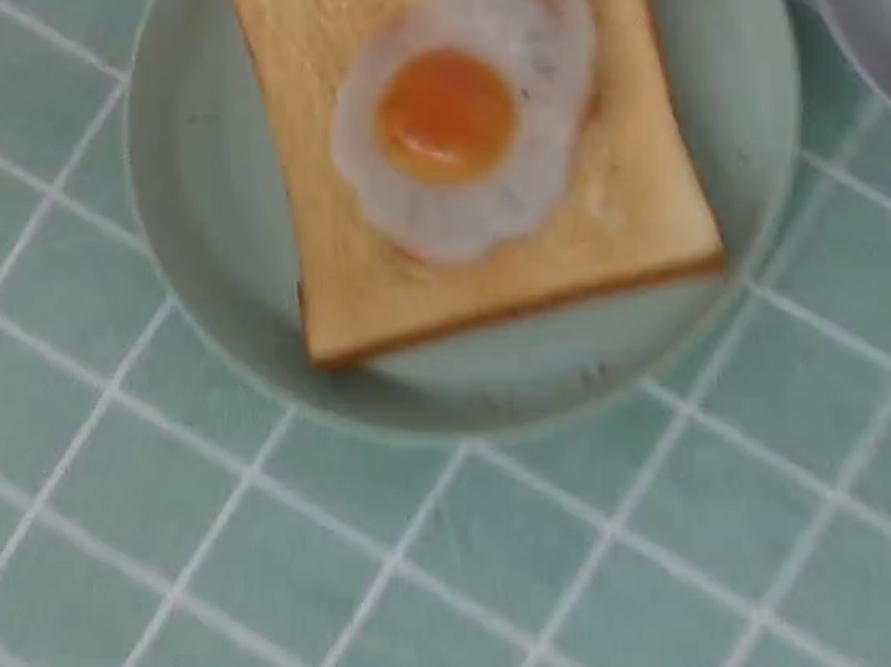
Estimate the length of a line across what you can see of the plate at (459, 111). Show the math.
True span: about 18.9 cm
Endpoints: (127, 111), (798, 111)
Span in the image = 798 - 127 = 671 px
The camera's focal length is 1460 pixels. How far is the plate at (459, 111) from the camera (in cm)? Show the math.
Distance = focal length * true span / span in the image = 1460 * 18.9 / 671 = 41.1 cm
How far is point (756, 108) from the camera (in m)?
0.403
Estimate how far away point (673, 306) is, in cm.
40.6
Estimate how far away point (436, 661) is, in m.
0.407
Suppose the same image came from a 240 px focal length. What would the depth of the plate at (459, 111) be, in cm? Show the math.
Distance = focal length * true span / span in the image = 240 * 18.9 / 671 = 6.8 cm
